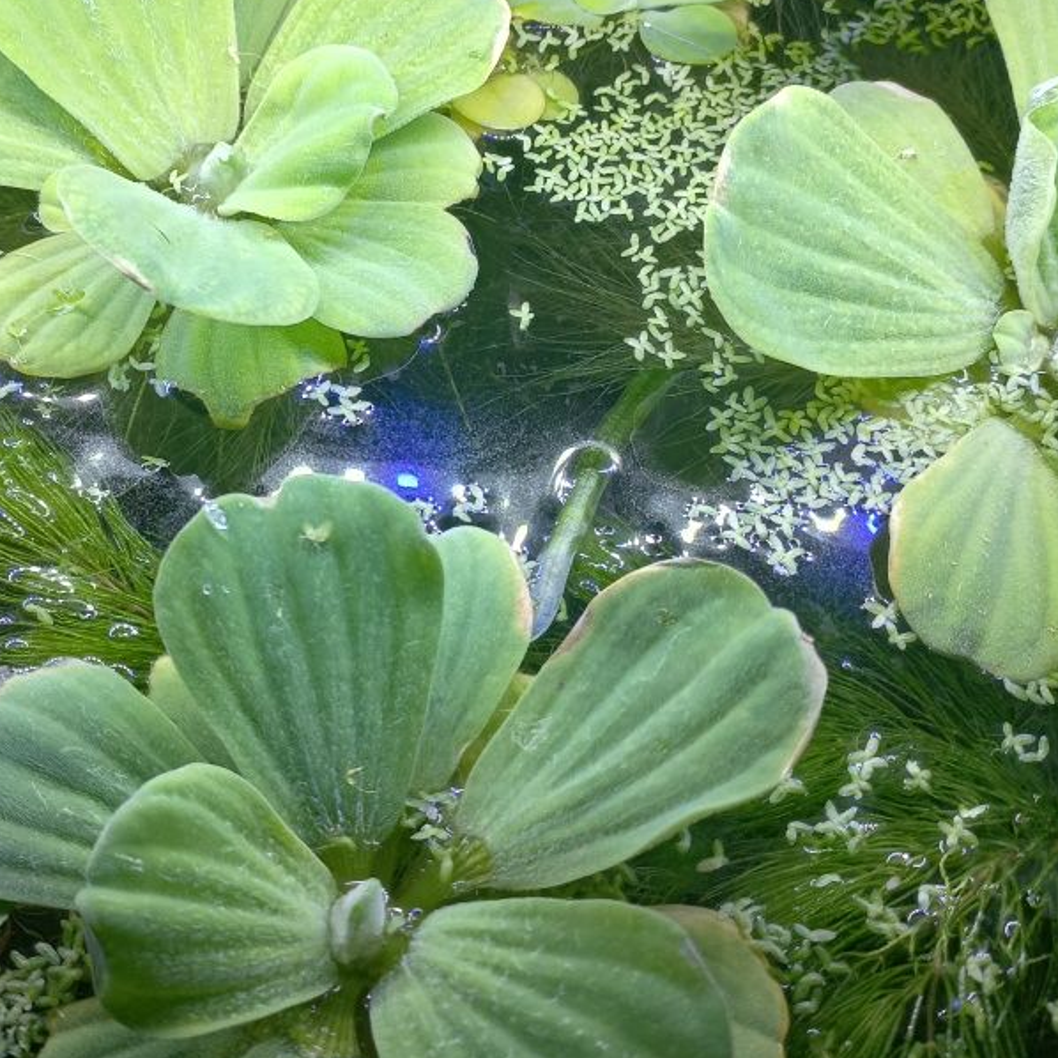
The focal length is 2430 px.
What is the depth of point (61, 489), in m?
0.335
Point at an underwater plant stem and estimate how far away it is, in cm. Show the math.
Position in the image: (590, 490)
Endpoints: (533, 634), (648, 368)
Span in pixels = √((648 - 533)² + (634 - 368)²) = 290 px
Actual span ≈ 4.0 cm
Depth = focal length × actual span / span in pixels = 2430 × 4.0 / 290 = 33.5 cm
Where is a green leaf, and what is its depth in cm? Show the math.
Position in the image: (644, 726)
Endpoints: (480, 873), (786, 611)
Span in pixels = √((786 - 480)² + (873 - 611)²) = 403 px
Actual span ≈ 4.9 cm
Depth = focal length × actual span / span in pixels = 2430 × 4.9 / 403 = 29.5 cm
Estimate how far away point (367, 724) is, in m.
0.296
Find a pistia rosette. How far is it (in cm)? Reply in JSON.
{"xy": [191, 128], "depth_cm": 35.7}
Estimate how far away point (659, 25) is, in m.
0.389
